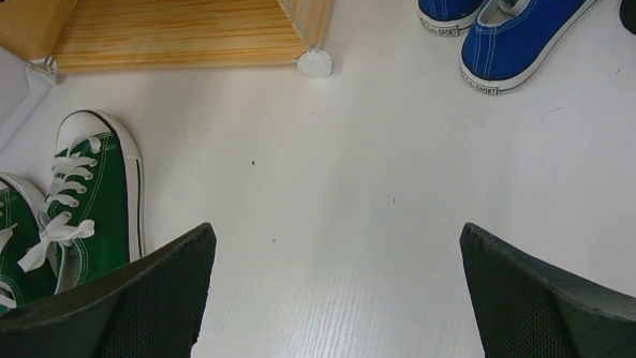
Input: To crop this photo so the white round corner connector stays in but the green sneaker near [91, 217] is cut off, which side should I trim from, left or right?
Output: Left
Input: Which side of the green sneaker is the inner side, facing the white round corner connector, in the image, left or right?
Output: Right
